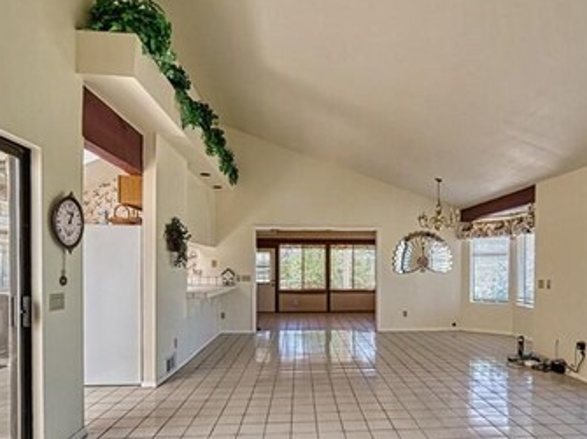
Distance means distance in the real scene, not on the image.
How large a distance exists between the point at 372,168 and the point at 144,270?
458cm

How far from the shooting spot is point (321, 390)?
450 cm

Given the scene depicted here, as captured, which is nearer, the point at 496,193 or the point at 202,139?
the point at 202,139

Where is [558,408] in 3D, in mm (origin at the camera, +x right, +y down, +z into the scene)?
(2341, 1671, 3770)

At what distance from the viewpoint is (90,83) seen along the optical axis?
363 cm

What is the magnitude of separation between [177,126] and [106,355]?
2.44 m

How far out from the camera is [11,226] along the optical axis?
9.27 feet

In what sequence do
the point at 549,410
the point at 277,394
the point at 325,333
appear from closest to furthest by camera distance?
the point at 549,410 → the point at 277,394 → the point at 325,333

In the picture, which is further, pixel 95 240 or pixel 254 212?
pixel 254 212

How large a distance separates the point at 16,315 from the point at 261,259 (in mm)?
9915

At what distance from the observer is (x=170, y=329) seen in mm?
5310

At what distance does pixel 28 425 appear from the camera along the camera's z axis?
2.79 meters

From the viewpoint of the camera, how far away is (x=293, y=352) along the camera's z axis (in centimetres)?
665

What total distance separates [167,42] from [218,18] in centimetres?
88

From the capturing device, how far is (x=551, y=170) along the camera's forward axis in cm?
537

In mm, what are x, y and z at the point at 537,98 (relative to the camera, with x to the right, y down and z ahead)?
(2035, -988, 3841)

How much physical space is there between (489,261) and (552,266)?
9.38 ft

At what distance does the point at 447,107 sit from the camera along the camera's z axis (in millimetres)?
4624

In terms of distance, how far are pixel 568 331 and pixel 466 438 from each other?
2.80 meters

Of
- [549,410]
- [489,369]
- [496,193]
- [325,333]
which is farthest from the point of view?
[325,333]

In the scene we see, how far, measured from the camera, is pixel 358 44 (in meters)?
4.00

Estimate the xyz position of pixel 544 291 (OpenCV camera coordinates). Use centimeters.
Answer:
(325, 94, 569)

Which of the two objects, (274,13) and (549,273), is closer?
(274,13)
